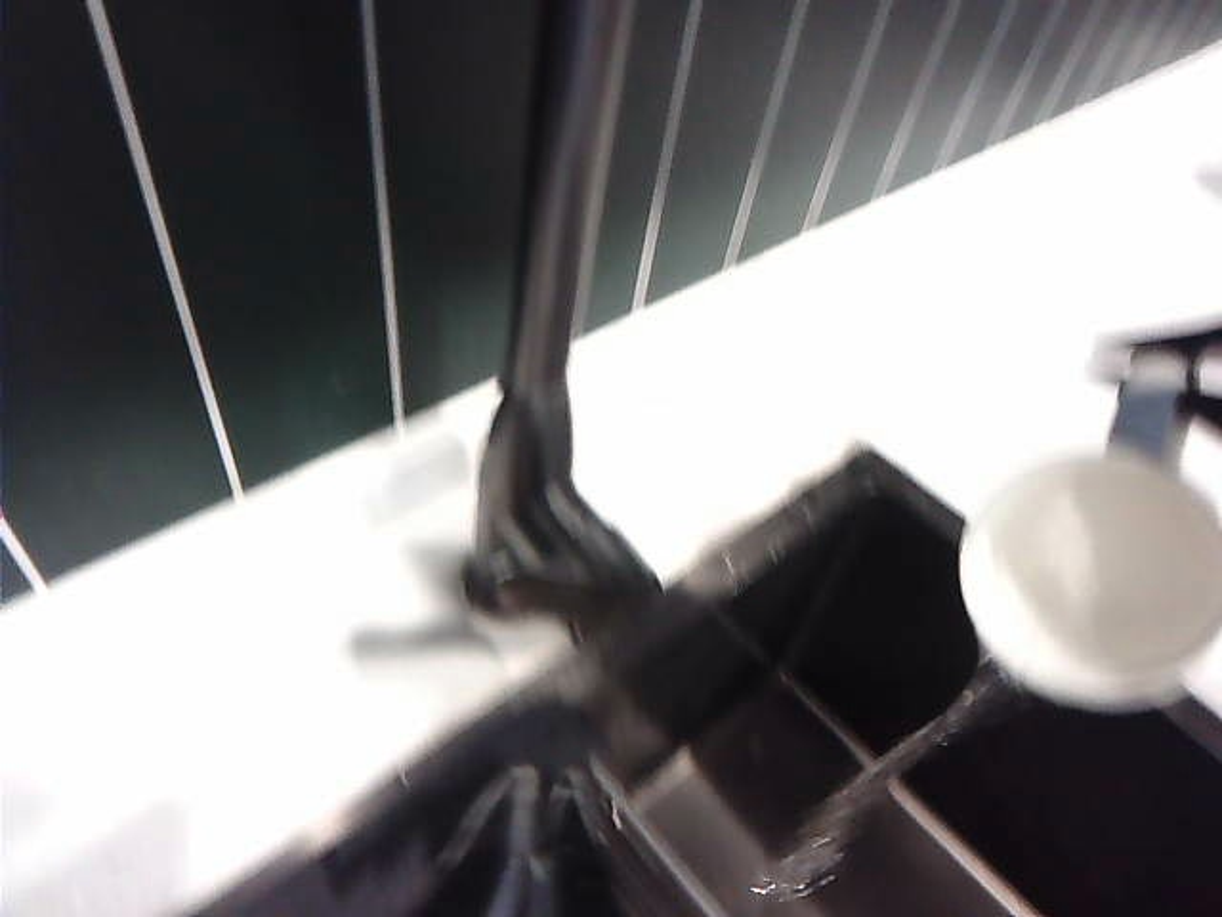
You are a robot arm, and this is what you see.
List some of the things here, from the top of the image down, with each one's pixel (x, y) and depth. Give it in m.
- black faucet: [539, 545]; 0.347 m
- black sink: [661, 767]; 0.577 m

